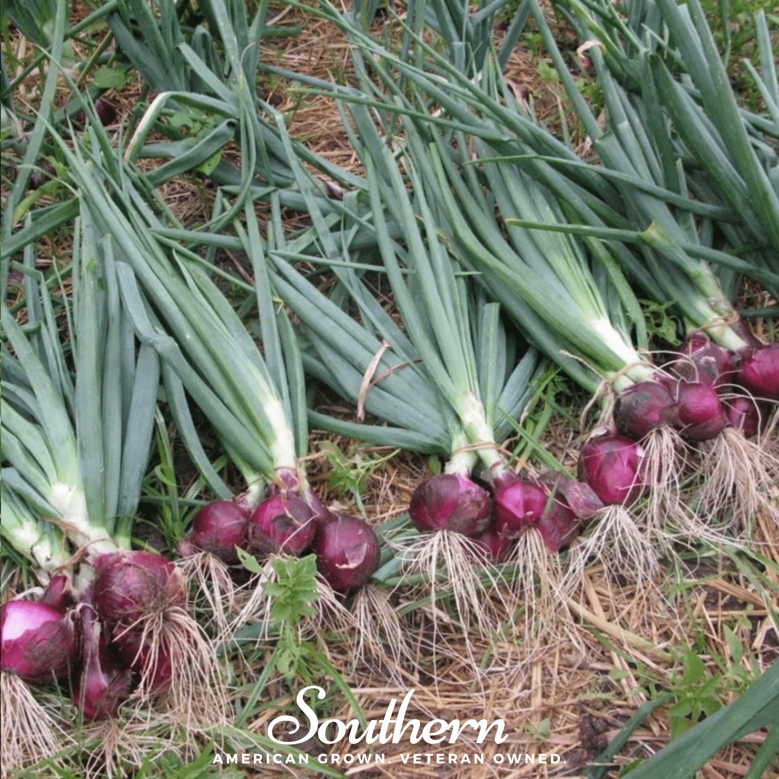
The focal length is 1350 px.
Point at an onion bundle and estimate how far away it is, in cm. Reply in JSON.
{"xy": [434, 394], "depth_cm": 107.5}
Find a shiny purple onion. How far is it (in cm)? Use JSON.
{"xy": [100, 672], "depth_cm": 93.9}
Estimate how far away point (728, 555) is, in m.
1.02
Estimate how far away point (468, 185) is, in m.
1.16
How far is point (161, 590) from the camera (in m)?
0.96
